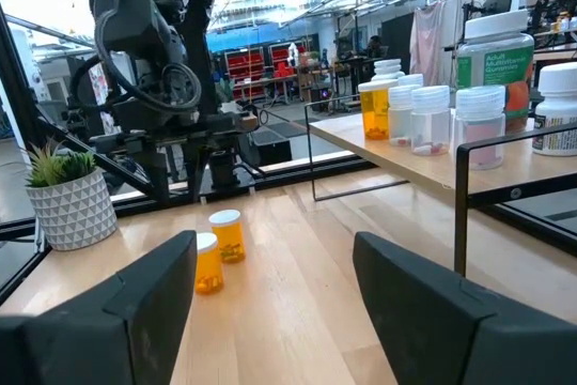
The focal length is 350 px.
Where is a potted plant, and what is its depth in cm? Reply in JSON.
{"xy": [68, 196], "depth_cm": 60.4}
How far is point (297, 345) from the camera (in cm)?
33.0
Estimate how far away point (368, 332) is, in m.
0.331
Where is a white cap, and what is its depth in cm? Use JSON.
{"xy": [510, 21], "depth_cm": 32.8}
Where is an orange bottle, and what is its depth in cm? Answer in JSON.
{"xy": [225, 219], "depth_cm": 48.6}
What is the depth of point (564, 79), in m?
0.269
